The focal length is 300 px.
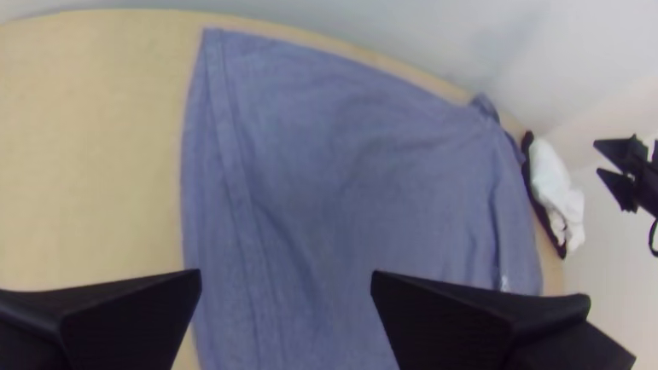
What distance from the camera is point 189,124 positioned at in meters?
0.26

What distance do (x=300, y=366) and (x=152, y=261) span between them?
163 millimetres

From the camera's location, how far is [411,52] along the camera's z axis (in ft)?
1.58

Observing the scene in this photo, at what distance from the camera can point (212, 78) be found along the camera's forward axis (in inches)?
11.28

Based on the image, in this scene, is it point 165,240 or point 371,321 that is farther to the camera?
point 371,321

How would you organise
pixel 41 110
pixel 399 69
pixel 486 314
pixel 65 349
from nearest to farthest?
pixel 65 349 → pixel 486 314 → pixel 41 110 → pixel 399 69

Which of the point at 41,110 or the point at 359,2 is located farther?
the point at 359,2

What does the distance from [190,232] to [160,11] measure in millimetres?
291

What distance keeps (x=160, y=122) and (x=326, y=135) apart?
0.585 feet

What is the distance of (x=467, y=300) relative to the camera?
2.42 inches

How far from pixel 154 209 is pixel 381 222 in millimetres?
233

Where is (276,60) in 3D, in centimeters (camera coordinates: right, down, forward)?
(-5.9, -15.4, 33.5)

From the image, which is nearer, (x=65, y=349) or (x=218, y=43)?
(x=65, y=349)

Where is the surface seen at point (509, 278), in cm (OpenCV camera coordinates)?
(31.9, 15.1, 42.1)

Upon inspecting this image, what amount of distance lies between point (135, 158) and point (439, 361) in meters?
0.27

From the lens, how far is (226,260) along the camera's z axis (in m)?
0.24

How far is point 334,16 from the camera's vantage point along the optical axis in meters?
0.39

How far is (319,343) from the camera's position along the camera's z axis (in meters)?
0.25

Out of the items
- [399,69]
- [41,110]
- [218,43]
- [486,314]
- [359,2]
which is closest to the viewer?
[486,314]

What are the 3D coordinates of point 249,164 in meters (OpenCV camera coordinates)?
(-0.076, -0.021, 0.275)

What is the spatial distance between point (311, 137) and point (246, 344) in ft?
0.72

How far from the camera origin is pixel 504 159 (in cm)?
52.1

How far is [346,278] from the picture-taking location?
0.28 m
